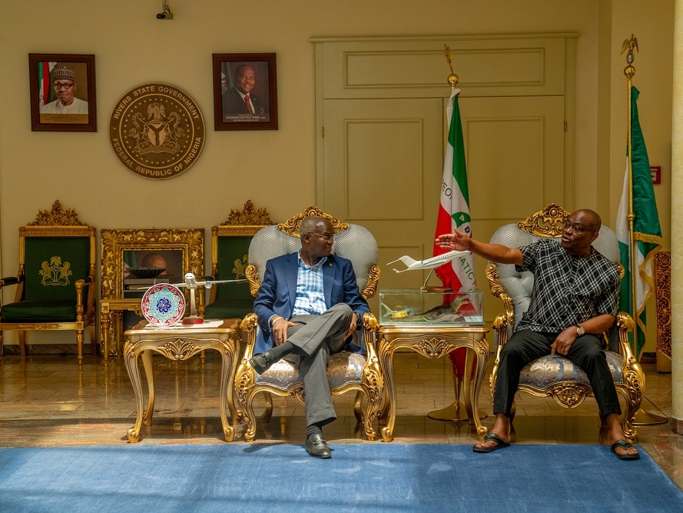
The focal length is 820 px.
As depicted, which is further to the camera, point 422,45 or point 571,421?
point 422,45

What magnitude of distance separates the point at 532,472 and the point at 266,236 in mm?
2049

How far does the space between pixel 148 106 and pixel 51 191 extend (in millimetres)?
1145

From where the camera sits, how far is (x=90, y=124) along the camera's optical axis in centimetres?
719

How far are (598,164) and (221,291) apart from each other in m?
3.40

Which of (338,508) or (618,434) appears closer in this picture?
(338,508)

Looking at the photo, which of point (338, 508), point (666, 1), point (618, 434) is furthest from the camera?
point (666, 1)

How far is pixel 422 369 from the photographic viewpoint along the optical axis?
6380 mm

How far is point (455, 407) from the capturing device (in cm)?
477

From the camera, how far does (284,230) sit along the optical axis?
15.9ft

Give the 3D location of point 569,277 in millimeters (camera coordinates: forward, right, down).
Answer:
(4233, 1178, 107)

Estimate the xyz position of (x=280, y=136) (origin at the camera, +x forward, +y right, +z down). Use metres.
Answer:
(7.21, -0.53, -1.05)

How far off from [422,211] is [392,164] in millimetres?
489

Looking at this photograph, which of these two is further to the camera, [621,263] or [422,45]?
[422,45]

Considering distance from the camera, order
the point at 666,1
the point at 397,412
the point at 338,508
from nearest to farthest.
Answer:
1. the point at 338,508
2. the point at 397,412
3. the point at 666,1

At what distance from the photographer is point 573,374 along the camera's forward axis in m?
4.03

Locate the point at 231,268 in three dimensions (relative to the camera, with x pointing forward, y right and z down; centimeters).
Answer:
(705, -94, 11)

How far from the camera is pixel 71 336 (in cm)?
733

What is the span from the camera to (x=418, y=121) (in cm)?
712

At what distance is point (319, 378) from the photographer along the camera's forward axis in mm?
4071

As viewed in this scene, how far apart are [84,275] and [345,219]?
234 centimetres

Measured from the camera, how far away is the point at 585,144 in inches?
279

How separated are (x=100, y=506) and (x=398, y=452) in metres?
1.43
